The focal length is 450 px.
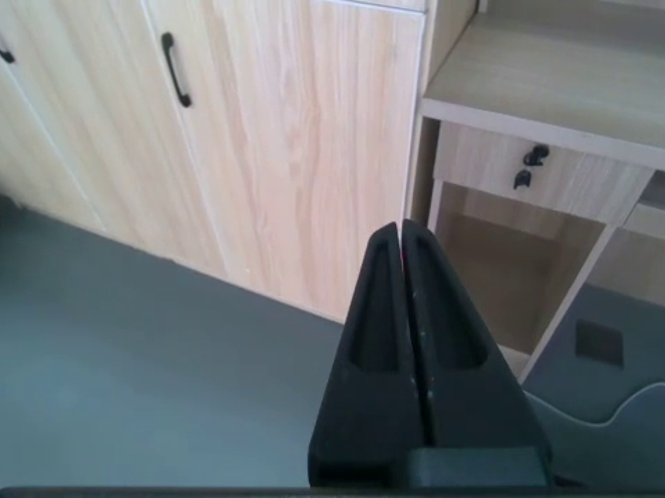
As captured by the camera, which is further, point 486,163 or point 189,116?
point 189,116

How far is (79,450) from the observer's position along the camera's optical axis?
0.878m

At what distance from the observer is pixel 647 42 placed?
66.2cm

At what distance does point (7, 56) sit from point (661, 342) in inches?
55.41

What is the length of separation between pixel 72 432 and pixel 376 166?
2.518 feet

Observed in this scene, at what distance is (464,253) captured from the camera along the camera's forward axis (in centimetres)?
103.6

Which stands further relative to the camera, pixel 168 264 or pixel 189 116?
pixel 168 264

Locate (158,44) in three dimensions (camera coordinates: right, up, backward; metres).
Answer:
(-0.249, 0.292, -0.680)

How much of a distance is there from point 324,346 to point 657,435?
0.689m

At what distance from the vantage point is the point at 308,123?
2.191 feet

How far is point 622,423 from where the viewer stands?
35.06 inches

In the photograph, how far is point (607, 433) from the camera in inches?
34.64

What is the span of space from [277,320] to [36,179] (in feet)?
2.075

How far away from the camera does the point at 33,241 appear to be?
119.2 centimetres

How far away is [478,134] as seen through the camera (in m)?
0.587

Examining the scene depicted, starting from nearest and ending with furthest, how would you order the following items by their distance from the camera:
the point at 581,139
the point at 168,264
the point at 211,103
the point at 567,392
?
the point at 581,139 → the point at 211,103 → the point at 567,392 → the point at 168,264

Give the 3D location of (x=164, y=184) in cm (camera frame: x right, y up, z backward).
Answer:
(-32.1, 12.0, -89.9)

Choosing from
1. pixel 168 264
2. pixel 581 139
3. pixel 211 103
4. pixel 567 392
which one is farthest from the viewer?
pixel 168 264

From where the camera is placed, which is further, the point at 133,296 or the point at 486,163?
the point at 133,296

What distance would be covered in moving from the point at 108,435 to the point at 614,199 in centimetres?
95.0

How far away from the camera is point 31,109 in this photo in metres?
0.908

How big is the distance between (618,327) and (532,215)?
32.5 centimetres

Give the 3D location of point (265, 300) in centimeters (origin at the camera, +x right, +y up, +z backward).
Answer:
(-15.7, -12.6, -108.1)
